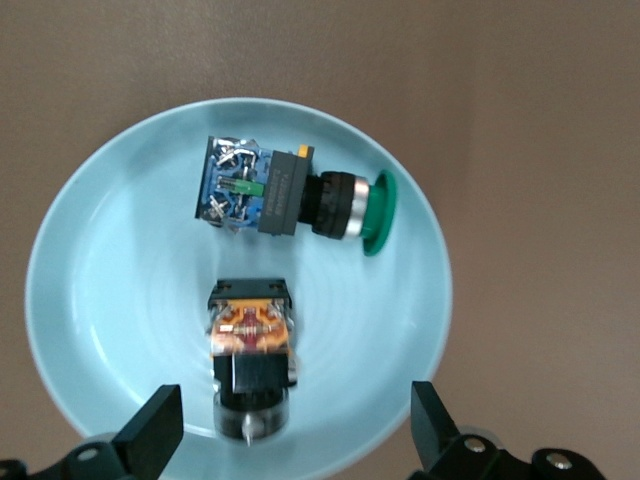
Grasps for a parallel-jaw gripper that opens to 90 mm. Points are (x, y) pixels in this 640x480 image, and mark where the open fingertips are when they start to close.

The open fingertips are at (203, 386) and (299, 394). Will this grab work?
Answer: Yes

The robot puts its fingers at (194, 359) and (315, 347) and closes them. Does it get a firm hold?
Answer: Yes

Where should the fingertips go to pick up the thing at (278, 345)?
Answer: [[194, 353], [316, 344]]

